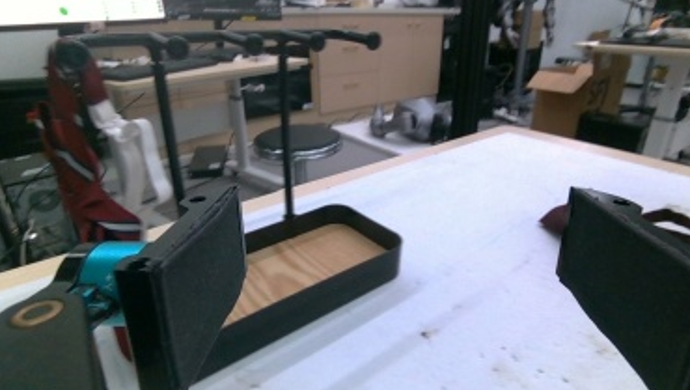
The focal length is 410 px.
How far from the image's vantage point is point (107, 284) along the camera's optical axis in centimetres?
7.4

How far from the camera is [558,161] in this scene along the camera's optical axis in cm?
57.5

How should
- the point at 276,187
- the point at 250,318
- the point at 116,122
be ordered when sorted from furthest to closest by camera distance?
the point at 276,187 → the point at 250,318 → the point at 116,122

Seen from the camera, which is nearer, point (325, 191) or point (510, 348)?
point (510, 348)

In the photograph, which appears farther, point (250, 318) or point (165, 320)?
point (250, 318)

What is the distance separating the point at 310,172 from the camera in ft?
7.359

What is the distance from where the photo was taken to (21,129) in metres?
2.212

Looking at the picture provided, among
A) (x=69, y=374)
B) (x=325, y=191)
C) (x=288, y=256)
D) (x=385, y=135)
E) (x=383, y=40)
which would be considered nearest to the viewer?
(x=69, y=374)

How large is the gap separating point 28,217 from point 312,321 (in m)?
1.471

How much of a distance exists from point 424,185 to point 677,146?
198.1cm

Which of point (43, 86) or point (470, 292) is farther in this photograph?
point (43, 86)

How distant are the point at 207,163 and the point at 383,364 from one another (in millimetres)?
2190

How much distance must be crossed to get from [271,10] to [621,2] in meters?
4.255

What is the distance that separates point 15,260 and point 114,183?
1336 millimetres

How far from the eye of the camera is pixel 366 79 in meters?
3.246

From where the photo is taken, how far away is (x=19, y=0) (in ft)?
4.102

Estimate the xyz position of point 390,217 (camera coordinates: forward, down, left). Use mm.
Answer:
(427, 23, -49)

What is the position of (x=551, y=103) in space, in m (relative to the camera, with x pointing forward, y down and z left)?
(2.147, -0.500, -1.128)

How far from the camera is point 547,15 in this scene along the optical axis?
3399 millimetres

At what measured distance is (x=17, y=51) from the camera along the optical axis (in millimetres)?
2350

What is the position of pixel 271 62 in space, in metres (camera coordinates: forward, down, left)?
(1.629, -0.535, 0.295)

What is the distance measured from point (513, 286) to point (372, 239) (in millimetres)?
124

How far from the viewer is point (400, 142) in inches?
103.16
